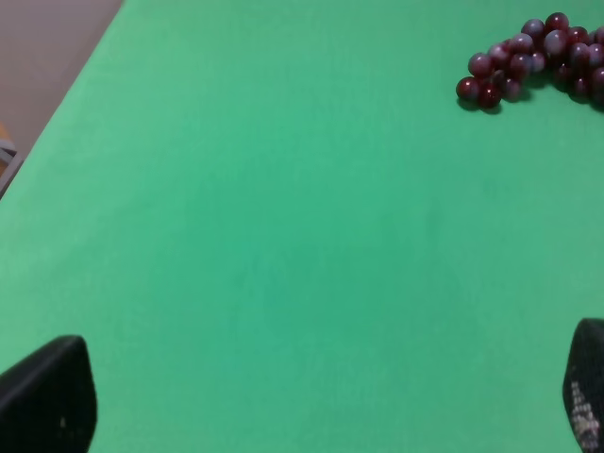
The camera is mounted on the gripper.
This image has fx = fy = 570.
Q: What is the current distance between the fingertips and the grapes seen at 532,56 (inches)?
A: 16.0 inches
